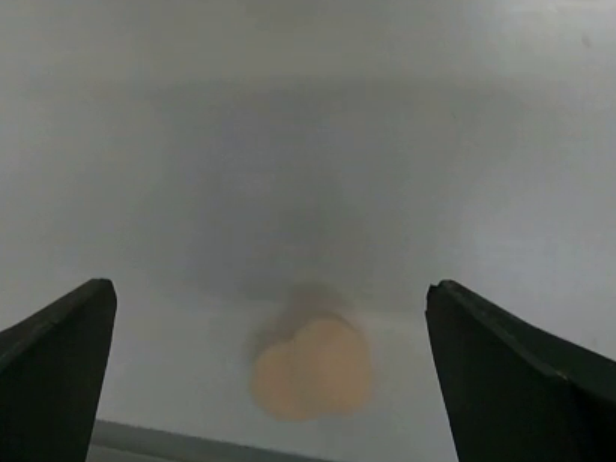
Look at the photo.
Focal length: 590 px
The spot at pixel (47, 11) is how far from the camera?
23.9 cm

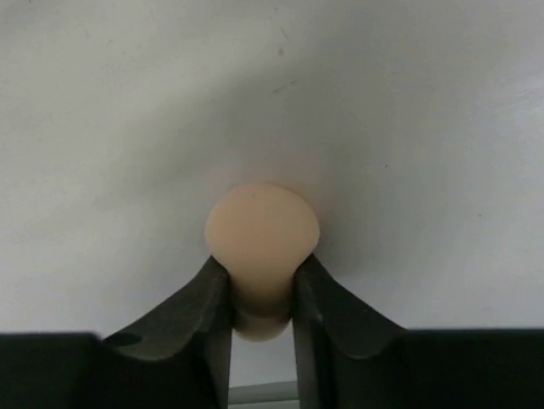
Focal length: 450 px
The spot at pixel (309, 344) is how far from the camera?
8.1 cm

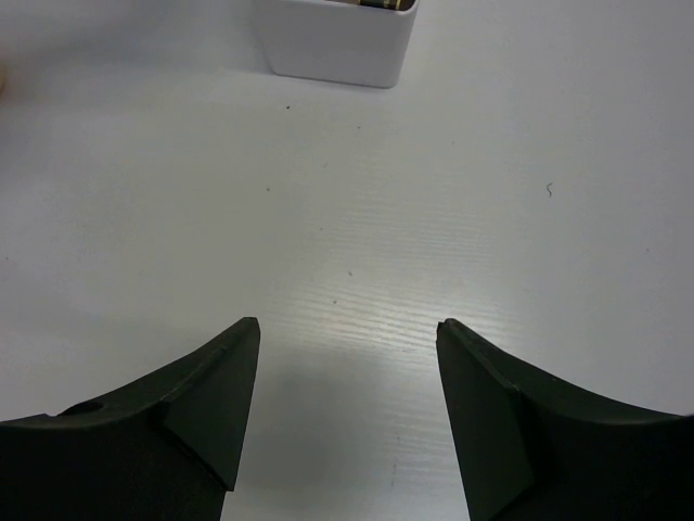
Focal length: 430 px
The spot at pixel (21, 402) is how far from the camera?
24.5 cm

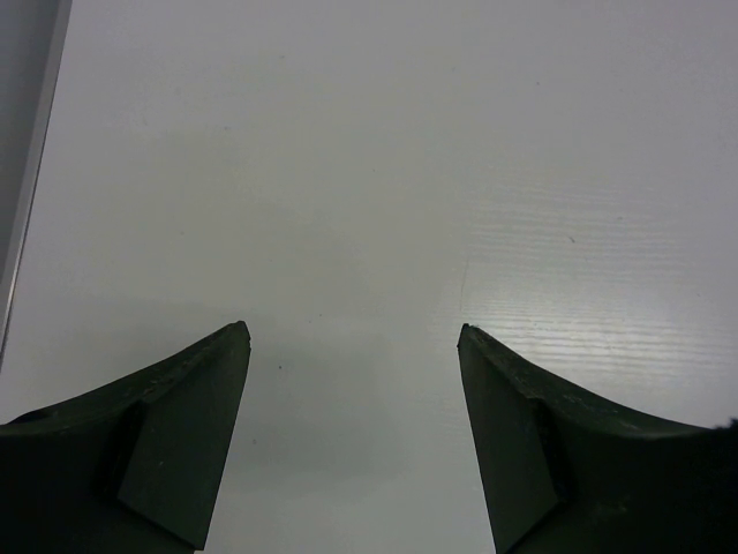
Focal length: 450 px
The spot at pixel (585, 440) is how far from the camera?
6.3 cm

